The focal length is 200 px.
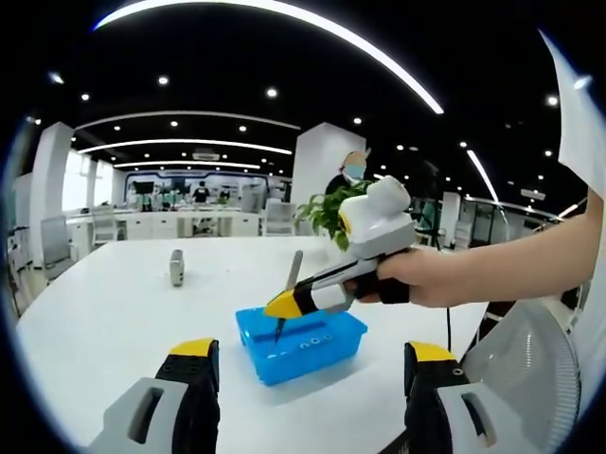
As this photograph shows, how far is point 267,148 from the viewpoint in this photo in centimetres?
454.5

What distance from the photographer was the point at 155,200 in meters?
3.949

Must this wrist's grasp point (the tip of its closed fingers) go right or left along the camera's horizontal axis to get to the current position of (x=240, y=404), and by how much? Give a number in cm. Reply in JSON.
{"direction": "left", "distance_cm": 8.7}

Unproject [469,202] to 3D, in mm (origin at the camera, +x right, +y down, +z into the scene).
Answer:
(4319, -1233, 4211)

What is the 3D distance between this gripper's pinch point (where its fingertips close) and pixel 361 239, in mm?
104

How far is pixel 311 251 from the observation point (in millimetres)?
959

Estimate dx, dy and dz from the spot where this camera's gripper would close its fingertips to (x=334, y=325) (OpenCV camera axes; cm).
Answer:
(3.4, 7.9, 21.4)

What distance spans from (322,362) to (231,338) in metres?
0.153

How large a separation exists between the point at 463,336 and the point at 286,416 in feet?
1.236

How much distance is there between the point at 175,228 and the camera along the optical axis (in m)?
2.120

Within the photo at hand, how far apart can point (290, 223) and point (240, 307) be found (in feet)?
8.575

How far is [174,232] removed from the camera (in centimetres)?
212.2

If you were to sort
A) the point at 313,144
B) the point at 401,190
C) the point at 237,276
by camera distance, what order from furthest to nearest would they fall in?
the point at 313,144 → the point at 237,276 → the point at 401,190

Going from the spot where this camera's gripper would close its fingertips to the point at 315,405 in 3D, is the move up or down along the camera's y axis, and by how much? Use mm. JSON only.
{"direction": "down", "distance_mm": 125}

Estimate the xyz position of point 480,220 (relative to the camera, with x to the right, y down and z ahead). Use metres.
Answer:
(4.511, -0.714, 3.970)

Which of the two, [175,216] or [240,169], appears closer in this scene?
[175,216]

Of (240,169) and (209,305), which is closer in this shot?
(209,305)

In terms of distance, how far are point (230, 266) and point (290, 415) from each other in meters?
0.542

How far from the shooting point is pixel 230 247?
33.94 inches

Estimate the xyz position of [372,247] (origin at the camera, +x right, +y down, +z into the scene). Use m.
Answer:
(0.055, 0.000, 0.180)

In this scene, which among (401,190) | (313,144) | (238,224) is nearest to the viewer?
(401,190)

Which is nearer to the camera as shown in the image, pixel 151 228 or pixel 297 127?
pixel 151 228

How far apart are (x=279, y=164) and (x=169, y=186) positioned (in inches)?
122.72

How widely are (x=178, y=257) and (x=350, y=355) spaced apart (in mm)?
466

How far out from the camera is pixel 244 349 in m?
0.264

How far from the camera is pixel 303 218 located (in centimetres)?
80.2

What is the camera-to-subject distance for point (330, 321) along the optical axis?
34.0cm
